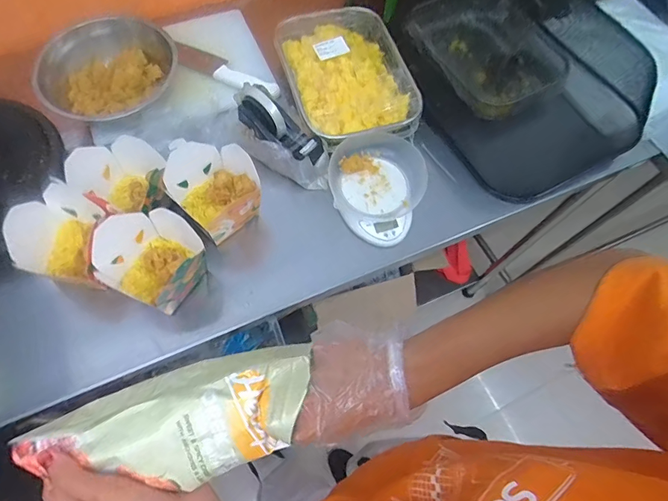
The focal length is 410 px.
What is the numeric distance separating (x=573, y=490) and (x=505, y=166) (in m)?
1.07

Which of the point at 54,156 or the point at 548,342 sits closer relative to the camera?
the point at 548,342

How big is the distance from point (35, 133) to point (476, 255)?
4.353 ft

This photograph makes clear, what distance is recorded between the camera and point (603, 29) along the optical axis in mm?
738

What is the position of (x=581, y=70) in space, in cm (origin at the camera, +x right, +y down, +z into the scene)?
(49.1, -35.8, 84.2)

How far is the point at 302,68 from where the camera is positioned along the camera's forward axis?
75.2 cm

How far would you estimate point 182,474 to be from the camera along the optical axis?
27.8 centimetres

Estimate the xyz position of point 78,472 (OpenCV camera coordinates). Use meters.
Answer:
(-0.171, 0.149, 0.264)

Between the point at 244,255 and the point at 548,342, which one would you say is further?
the point at 244,255

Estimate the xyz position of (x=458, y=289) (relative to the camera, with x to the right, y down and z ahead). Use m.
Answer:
(0.440, 0.140, 1.478)

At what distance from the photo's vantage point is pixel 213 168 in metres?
0.65

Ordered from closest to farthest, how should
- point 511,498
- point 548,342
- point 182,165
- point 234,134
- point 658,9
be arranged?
1. point 511,498
2. point 548,342
3. point 182,165
4. point 234,134
5. point 658,9

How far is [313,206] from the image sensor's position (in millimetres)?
711

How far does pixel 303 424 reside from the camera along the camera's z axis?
0.926ft

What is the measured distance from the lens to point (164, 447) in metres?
0.27

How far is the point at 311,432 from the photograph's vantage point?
0.926 feet

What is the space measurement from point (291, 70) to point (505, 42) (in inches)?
16.80

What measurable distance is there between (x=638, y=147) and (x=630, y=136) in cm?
2.7

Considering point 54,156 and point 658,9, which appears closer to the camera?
point 54,156

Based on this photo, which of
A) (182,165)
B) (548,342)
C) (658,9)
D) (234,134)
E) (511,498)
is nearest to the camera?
(511,498)

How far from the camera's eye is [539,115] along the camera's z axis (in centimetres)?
92.8

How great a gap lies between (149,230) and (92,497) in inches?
15.29

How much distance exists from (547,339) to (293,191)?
47.4 cm
